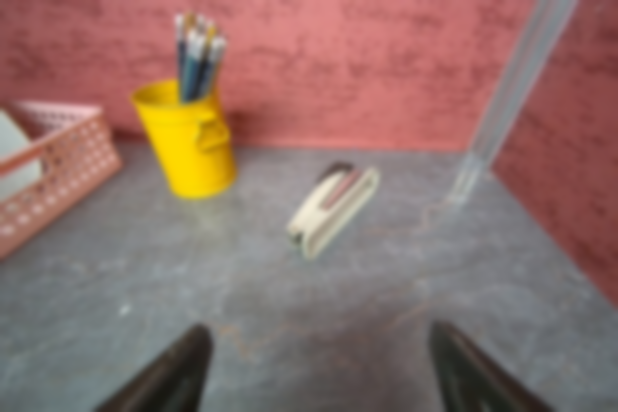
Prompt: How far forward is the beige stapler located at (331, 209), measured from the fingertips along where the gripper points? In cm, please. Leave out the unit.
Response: 16.3

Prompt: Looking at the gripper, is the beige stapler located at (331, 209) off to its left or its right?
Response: right

